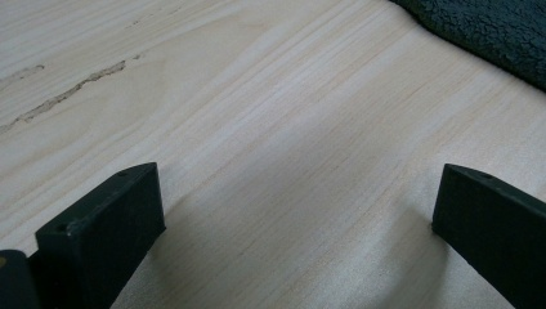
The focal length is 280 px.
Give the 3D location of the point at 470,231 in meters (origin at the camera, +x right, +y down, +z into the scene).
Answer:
(0.051, 0.020, 0.072)

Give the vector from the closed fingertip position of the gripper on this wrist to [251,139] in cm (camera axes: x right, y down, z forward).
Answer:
(-1.8, -1.4, 0.0)

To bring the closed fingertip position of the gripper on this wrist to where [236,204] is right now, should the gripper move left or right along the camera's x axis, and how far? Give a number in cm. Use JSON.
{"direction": "left", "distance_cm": 2.3}

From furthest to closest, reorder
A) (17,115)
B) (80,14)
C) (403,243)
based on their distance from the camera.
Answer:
(80,14) → (17,115) → (403,243)

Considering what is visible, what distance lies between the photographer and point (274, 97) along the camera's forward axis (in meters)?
0.123

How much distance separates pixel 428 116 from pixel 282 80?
0.065m

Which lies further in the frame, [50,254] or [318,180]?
[318,180]

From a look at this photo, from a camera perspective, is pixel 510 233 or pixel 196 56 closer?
pixel 510 233

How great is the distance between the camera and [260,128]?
11.6 cm

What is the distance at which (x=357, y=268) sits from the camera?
0.093 meters

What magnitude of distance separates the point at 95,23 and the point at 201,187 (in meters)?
0.110

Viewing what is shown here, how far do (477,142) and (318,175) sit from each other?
0.068 meters

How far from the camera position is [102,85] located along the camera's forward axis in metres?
0.126

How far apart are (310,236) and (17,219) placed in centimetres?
10.5

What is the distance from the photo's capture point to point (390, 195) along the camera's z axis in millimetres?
104

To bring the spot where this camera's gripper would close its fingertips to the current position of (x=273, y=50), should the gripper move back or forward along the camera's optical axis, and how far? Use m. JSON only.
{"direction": "forward", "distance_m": 0.022}

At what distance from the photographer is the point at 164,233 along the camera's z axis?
9.8 cm

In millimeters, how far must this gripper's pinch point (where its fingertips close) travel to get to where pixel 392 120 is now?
47

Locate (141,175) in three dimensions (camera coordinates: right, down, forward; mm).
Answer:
(-34, 5, 73)

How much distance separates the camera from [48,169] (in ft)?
0.353

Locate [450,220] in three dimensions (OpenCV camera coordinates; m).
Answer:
(0.051, 0.019, 0.080)

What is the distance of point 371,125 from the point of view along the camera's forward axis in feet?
0.383

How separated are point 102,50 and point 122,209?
0.349 feet

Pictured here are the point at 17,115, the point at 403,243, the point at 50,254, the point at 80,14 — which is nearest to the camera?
the point at 50,254

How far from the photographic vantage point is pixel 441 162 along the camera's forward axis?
0.359 ft

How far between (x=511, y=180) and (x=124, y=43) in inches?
7.10

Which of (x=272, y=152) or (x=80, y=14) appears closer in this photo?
(x=272, y=152)
